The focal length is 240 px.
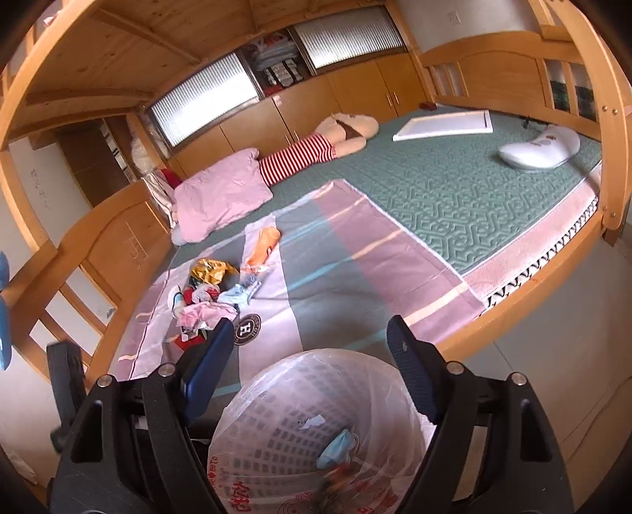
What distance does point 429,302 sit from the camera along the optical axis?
1.137 feet

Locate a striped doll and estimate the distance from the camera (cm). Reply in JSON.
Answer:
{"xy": [307, 154], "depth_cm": 119.3}

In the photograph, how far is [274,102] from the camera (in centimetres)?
132.8

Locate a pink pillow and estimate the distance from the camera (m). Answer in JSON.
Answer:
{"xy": [221, 194], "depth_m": 1.096}

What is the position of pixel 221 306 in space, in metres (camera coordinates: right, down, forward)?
(-0.206, 0.112, 0.512)

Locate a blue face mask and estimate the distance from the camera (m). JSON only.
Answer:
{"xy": [335, 446], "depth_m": 0.315}

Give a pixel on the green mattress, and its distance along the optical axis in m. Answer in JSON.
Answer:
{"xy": [454, 189], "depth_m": 0.539}

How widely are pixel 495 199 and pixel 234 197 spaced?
1.030 meters

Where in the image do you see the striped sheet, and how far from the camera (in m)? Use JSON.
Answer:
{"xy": [335, 253], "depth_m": 0.552}

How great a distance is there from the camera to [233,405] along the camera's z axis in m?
0.277

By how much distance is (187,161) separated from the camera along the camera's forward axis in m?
1.429

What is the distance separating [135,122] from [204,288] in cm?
147.1

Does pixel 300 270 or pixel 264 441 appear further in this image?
pixel 300 270

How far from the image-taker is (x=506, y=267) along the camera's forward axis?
319 mm

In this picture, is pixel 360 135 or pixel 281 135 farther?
pixel 281 135

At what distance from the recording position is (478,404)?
5.1 cm

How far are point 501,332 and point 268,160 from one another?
4.180 ft

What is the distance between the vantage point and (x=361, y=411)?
0.996 ft

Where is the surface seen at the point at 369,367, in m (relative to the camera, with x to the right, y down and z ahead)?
(0.060, 0.117, 0.233)

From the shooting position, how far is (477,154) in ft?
2.049

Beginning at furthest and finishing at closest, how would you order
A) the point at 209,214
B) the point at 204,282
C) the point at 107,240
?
the point at 209,214 → the point at 107,240 → the point at 204,282

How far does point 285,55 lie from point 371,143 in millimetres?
1002

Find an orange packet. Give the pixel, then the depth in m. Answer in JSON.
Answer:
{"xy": [264, 243], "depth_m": 0.663}
